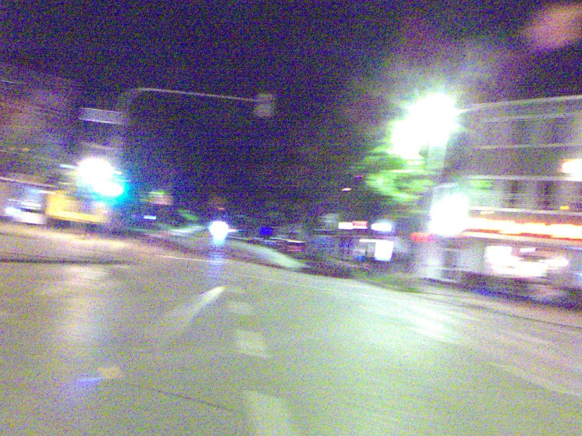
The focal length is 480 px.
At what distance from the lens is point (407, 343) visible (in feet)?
29.2

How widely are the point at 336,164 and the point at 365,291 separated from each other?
10.2 metres

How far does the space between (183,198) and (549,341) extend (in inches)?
1731

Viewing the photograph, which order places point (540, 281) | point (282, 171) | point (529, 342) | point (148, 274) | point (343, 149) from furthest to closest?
point (282, 171) → point (540, 281) → point (343, 149) → point (148, 274) → point (529, 342)

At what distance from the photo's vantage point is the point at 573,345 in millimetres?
12971

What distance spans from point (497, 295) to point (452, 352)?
2114 cm

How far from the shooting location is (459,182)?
2893 centimetres

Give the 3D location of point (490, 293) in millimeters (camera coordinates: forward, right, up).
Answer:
(25766, 10579, -3848)

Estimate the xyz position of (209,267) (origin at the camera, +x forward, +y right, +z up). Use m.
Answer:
(19.46, -3.35, -1.96)

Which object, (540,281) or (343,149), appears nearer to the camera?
(343,149)

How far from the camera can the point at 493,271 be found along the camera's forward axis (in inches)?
1112

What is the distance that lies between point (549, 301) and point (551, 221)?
3854 millimetres

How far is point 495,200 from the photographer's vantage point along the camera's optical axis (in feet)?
86.5

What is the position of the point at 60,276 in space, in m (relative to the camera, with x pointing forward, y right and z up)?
(10.67, -5.20, -1.27)

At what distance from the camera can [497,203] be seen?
86.3ft

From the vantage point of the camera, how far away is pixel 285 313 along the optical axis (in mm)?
9962

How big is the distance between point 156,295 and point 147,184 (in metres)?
33.6

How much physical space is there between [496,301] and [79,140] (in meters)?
34.7

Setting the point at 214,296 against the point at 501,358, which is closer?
the point at 501,358

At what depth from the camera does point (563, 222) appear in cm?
2416

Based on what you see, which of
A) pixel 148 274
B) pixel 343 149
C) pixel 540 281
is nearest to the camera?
pixel 148 274

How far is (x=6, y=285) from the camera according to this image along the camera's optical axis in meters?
8.56
